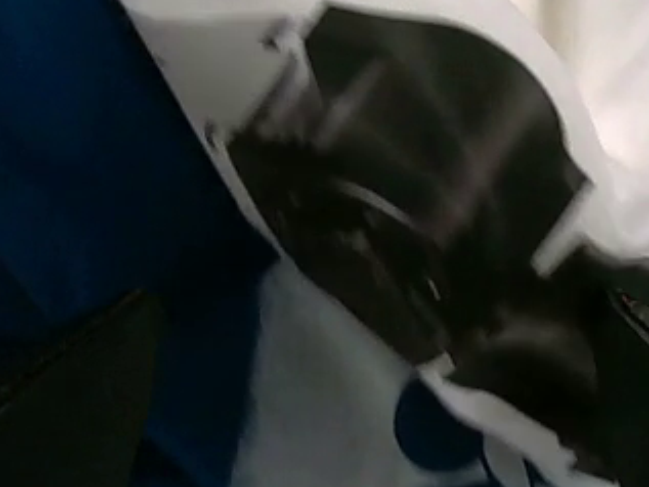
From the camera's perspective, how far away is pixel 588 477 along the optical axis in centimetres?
14.8

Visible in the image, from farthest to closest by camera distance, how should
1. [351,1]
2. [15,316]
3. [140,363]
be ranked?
[15,316] > [140,363] > [351,1]

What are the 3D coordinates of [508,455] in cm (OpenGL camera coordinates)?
(4.4, -5.0, -18.8)

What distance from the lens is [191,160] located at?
0.19 m

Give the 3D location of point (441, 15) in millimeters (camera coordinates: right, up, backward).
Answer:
(18, 36, -123)

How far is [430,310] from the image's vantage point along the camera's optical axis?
0.13m

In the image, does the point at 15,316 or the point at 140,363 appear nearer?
the point at 140,363

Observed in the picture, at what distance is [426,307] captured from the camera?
13.4cm

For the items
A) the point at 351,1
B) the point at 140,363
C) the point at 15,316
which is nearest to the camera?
the point at 351,1

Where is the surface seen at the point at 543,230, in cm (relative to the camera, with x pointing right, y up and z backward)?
(3.5, 0.2, -12.6)

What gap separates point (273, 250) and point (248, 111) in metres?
0.07

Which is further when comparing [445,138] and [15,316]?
[15,316]

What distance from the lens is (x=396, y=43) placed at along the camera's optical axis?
0.12m

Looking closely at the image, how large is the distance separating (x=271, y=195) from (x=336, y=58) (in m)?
0.03

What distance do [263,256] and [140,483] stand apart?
61 mm

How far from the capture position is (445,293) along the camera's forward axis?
0.13m

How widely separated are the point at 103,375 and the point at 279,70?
0.174 feet

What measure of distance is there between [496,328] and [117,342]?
0.202 feet

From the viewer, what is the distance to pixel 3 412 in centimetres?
9.6

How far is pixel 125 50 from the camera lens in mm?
186

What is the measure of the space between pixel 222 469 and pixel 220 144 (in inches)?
3.55

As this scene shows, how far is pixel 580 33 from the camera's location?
0.14 meters

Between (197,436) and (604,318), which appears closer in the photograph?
(604,318)
